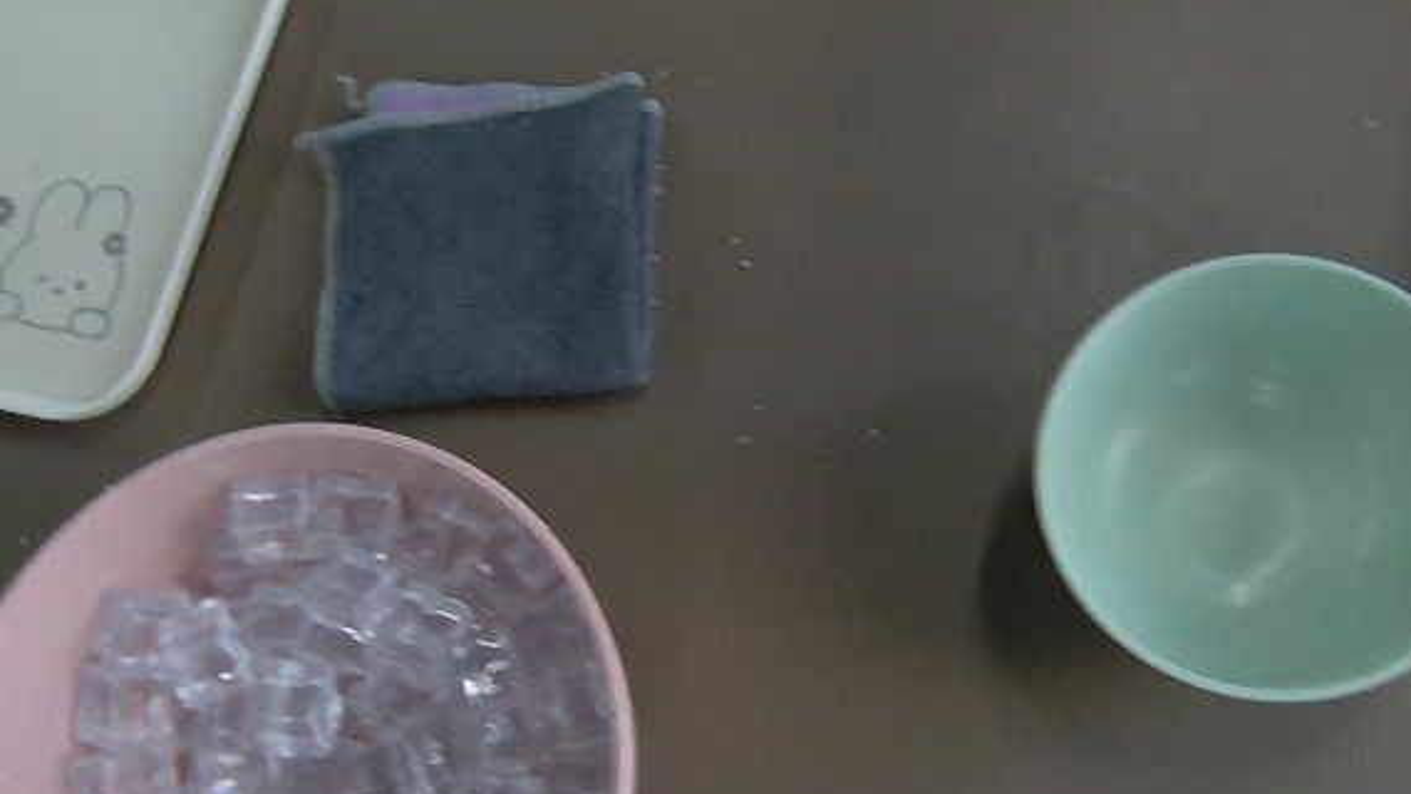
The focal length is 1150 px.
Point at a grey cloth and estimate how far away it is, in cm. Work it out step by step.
Pixel: (492, 204)
Endpoints: (326, 249), (653, 233)
Apparent span = sqrt((653 - 326)^2 + (249 - 233)^2) = 327 px
True span: about 12.6 cm
Depth = focal length * true span / apparent span = 1150 * 12.6 / 327 = 44.3 cm
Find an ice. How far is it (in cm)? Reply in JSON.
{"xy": [130, 780], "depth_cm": 34.8}
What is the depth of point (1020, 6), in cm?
43.3
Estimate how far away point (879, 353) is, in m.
0.412
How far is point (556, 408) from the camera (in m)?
0.421
